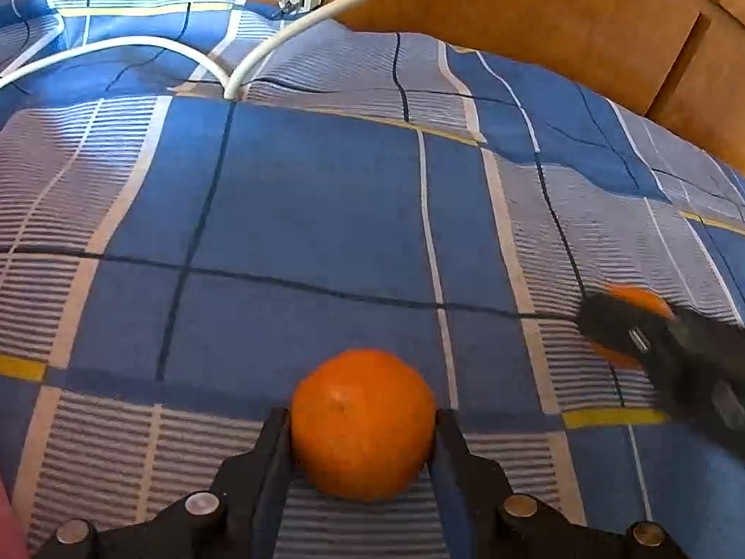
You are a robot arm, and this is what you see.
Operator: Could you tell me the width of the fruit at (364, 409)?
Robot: Approximately 1.4 inches
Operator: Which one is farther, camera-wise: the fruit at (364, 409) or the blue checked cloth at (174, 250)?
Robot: The blue checked cloth
